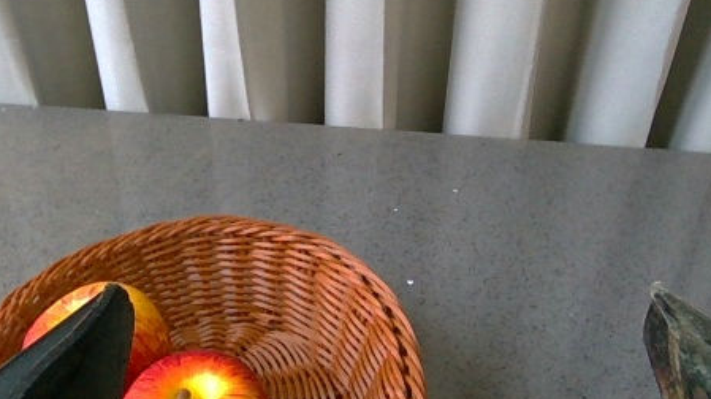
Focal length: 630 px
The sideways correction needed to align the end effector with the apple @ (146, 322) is 10.1 cm left.
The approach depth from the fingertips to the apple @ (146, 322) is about 16.8 cm.
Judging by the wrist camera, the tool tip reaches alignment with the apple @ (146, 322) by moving down.
